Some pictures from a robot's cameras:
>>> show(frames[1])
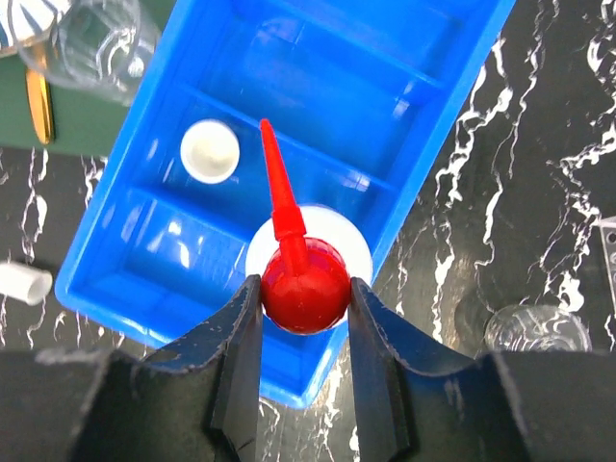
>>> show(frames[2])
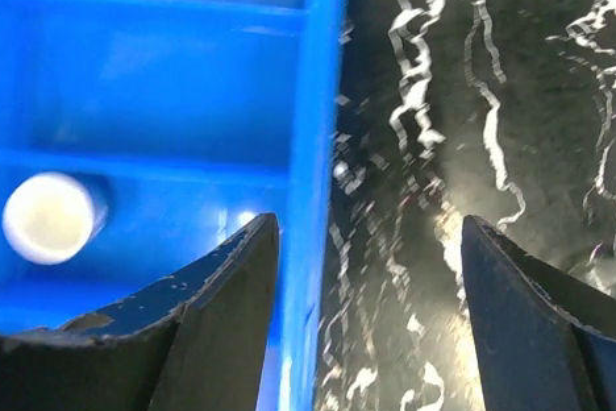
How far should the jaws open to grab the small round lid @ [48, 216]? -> That'd be about 52 mm.
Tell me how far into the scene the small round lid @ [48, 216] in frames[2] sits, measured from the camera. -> It's 278 mm away.
